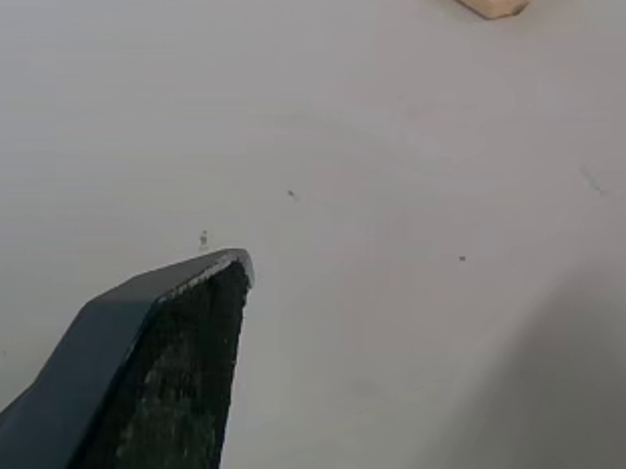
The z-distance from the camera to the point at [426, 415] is 4.7 inches.
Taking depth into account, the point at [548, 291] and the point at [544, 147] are 1.3 inches apart.
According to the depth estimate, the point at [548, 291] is 5.2 inches from the camera.
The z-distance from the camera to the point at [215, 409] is 3.6 inches.
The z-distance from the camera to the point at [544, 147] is 5.9 inches.
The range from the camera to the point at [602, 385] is 4.7 inches.
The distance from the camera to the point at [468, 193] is 5.7 inches.
